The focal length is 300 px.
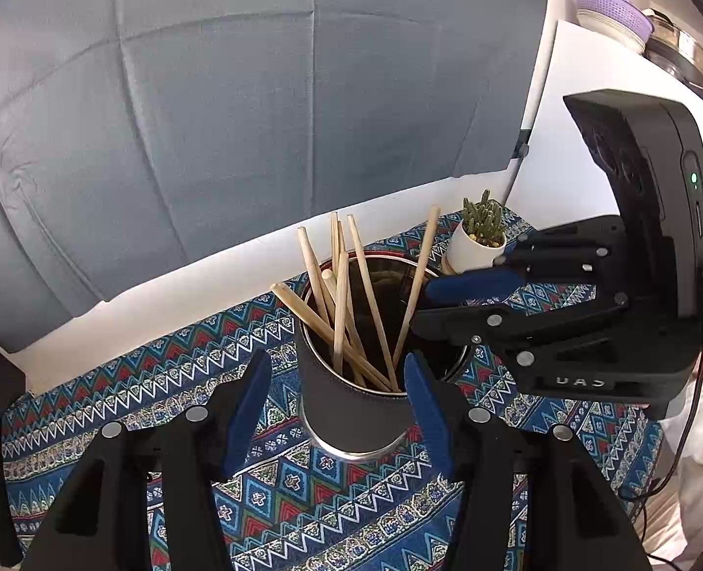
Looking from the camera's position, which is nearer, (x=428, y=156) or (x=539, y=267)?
(x=539, y=267)

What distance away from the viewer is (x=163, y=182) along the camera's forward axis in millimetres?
279

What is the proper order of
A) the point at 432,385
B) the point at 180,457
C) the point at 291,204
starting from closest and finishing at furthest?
the point at 180,457 < the point at 432,385 < the point at 291,204

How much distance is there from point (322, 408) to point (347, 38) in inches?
15.31

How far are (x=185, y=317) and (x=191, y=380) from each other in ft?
0.607

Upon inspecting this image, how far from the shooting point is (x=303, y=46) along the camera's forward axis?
0.257 meters

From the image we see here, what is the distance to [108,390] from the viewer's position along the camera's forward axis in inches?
9.79

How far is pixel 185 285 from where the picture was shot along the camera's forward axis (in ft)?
1.301

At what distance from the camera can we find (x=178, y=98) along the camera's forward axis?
0.225m

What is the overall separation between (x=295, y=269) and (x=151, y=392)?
1.036 ft

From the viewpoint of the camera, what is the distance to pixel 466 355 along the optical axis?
0.157m

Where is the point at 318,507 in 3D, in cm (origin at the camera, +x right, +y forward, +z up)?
(-2.7, 21.7, -20.0)

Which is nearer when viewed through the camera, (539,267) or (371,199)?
(539,267)

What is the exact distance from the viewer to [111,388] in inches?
9.90

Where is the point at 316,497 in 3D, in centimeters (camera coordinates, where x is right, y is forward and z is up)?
(-2.9, 22.3, -19.3)

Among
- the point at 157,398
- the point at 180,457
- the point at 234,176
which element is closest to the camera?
the point at 180,457

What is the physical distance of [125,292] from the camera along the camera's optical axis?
0.338m

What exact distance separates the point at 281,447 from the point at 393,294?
0.178 meters

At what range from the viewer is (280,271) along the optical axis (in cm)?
49.6

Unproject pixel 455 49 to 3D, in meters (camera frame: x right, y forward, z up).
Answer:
(0.175, 0.357, 0.381)

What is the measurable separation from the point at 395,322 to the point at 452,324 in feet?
0.298

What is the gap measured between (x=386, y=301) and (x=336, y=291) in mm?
63

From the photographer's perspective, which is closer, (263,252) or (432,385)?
(432,385)
